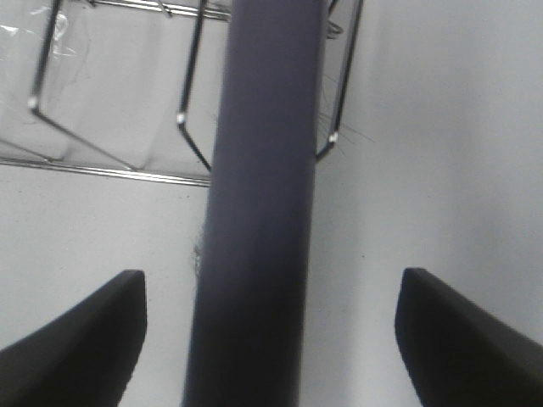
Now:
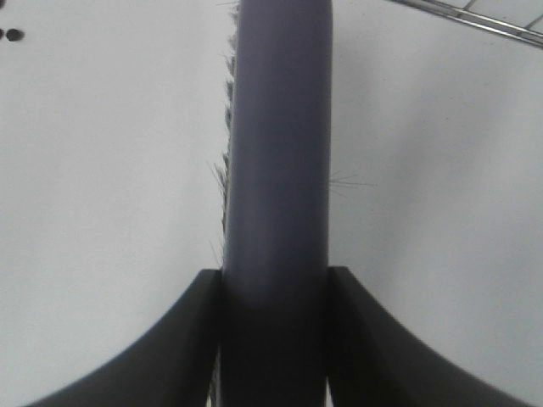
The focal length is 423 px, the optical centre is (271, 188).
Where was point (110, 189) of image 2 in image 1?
out of view
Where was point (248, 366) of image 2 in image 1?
moved
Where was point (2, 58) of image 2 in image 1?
out of view
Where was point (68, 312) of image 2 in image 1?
out of view
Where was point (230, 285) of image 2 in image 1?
on the gripper
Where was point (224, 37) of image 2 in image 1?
out of view
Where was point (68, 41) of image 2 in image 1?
out of view
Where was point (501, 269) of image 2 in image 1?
out of view
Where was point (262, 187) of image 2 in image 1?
moved
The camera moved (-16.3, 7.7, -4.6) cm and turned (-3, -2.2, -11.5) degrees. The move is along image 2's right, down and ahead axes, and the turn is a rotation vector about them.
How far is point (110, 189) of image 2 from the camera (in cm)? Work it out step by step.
Same point in image 1: out of view, so can't triangulate
Estimated depth ≈ 26.6 cm
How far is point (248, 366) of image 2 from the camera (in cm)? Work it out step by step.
Same point in image 1: it moved, so can't triangulate
Estimated depth ≈ 10.1 cm
